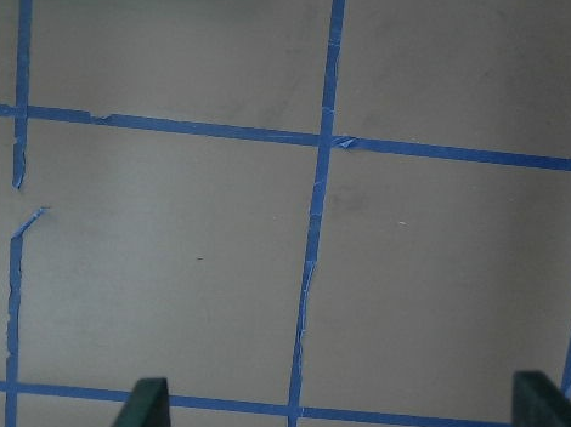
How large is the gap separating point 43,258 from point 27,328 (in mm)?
63

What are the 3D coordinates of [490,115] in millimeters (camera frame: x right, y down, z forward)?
(166, -79, 451)

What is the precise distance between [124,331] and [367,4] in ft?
1.101

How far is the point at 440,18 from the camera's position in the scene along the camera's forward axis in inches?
17.11

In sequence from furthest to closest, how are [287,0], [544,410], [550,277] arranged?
[550,277] > [287,0] > [544,410]

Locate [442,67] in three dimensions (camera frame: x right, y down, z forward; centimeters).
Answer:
(12.5, -11.7, 44.2)

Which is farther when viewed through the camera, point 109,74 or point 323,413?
point 323,413

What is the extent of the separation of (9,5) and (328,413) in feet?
1.397

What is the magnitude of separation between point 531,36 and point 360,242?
0.214 m

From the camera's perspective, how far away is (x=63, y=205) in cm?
46.3

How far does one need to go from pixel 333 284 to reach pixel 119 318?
18.3 centimetres

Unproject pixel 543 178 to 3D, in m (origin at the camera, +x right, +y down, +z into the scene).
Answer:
(0.213, -0.029, 0.461)

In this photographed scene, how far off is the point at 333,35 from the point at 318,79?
0.117 feet

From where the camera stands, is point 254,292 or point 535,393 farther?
point 254,292

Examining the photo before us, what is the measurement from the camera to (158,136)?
452mm

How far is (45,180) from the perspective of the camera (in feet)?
1.504

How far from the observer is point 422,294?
481 millimetres

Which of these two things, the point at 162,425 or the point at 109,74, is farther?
the point at 109,74

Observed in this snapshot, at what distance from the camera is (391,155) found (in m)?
0.457

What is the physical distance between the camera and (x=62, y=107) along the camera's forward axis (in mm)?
447

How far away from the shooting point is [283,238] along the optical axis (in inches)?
18.52

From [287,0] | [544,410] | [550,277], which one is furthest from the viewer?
[550,277]

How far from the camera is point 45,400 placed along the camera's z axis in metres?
0.498
